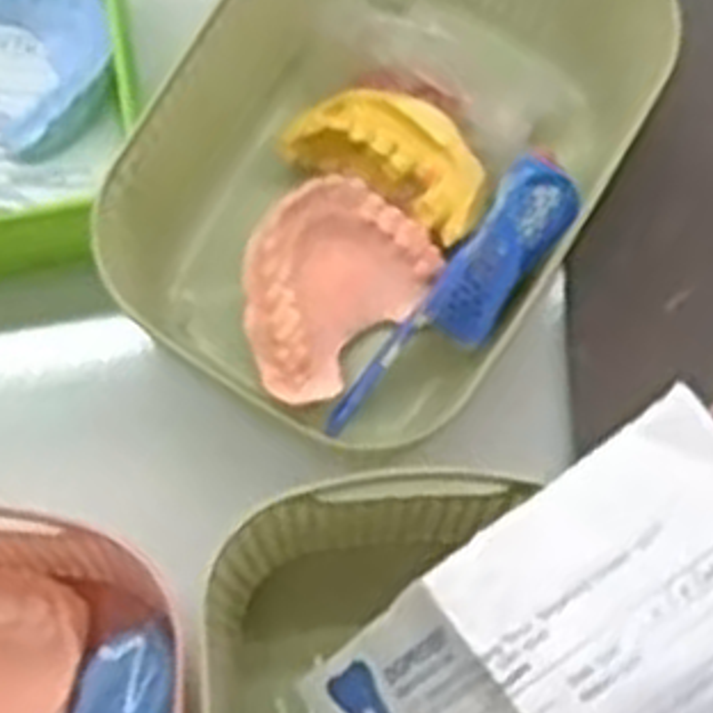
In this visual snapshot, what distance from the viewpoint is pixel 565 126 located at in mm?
533

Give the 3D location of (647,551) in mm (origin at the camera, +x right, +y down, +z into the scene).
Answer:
(74, 50, 426)

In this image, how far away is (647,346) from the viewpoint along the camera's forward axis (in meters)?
0.520

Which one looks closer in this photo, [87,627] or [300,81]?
[87,627]

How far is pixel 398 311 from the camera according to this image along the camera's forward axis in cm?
51.8

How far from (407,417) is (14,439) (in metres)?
0.123

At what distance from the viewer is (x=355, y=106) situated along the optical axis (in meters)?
0.507

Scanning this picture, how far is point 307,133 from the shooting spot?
0.505m

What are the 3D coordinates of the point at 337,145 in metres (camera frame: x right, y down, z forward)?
(-0.006, -0.065, 0.506)

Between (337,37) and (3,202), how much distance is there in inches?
4.56

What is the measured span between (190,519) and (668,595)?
15.7 cm

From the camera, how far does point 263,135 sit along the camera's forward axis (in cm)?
53.0

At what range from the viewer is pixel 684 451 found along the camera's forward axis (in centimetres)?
43.1

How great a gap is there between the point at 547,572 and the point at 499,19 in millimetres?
197

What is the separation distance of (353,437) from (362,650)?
0.073 metres

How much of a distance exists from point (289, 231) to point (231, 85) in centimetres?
6.0

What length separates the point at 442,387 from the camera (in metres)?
0.512

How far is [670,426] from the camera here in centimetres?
43.3

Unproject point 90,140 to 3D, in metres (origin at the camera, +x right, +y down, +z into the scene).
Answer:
(-0.085, -0.069, 0.520)
